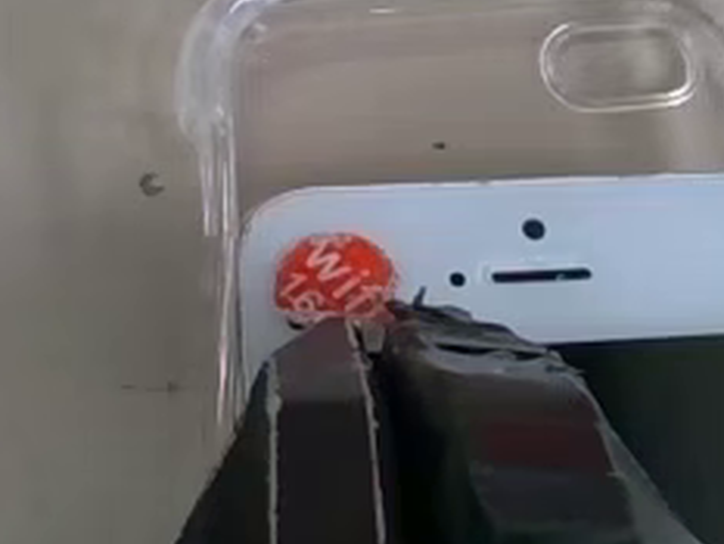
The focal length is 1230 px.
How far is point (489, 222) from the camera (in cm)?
10.2
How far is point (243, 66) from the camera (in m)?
0.112
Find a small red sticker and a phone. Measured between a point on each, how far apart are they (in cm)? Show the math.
Small red sticker: pixel (334, 281), depth ≈ 10.1 cm
Phone: pixel (582, 253), depth ≈ 10.3 cm
Difference in the image plane ≈ 2.1 cm
Depth difference = 10.3 - 10.1 = 0.2 cm
Total distance = √(difference in the image plane² + depth difference²) = √(2.1² + 0.2²) = 2.1 cm
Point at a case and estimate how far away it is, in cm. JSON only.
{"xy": [473, 32], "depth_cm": 11.4}
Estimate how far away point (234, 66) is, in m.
0.112
